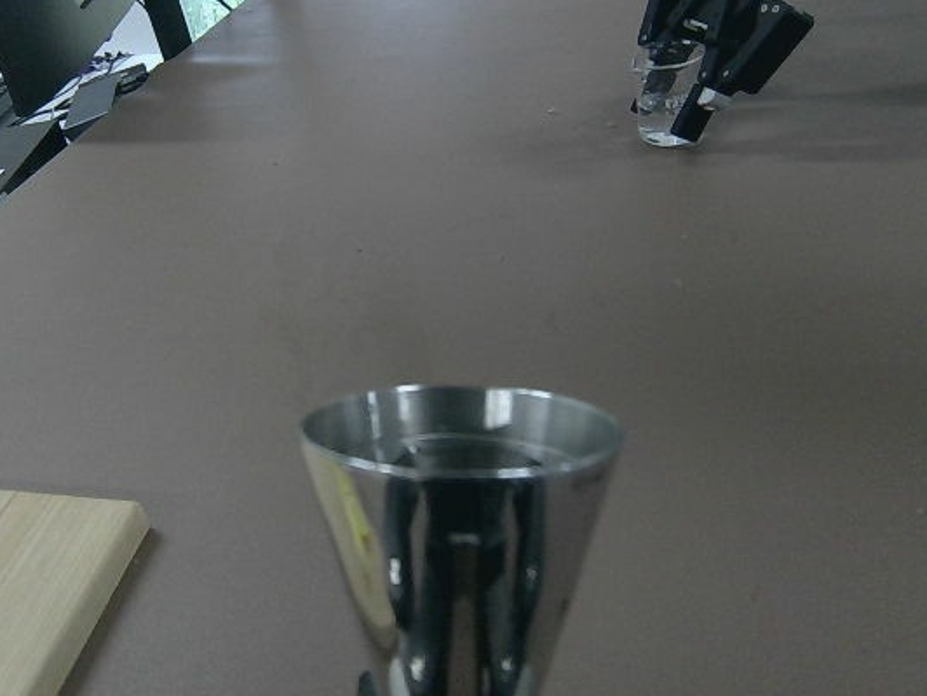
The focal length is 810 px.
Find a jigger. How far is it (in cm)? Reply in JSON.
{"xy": [462, 494], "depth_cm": 9.9}
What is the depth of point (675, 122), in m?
0.570
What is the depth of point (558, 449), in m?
0.132
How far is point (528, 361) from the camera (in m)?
0.414
